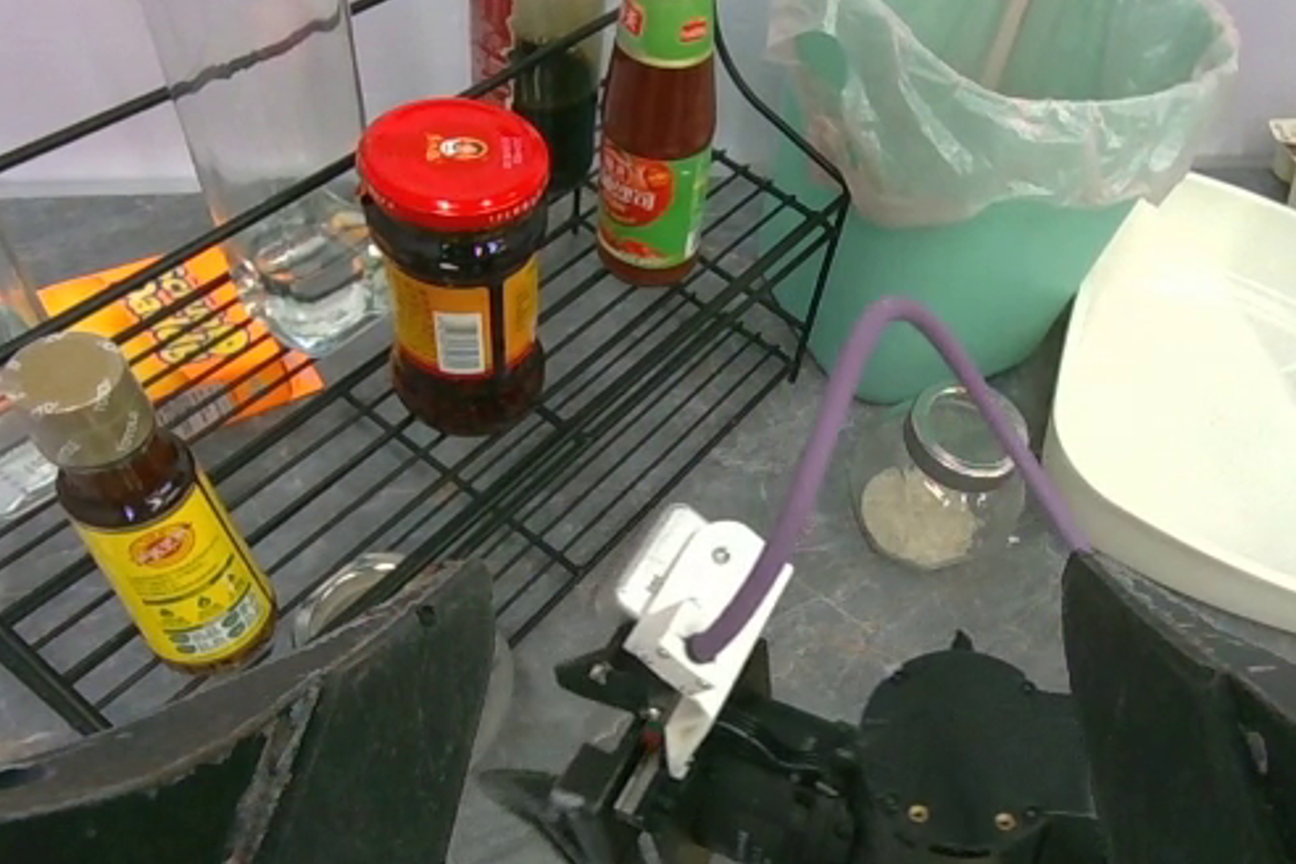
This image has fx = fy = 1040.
Which way would a fan aimed from the sauce bottle near 659,90 at the red-lidded jar near 454,169 push the air, left or right as seen by the camera?
Left.

Which direction, right or left as seen in the image, should the red-lidded jar near 454,169 be nudged to get it farther from the sauce bottle near 659,90?
Left.

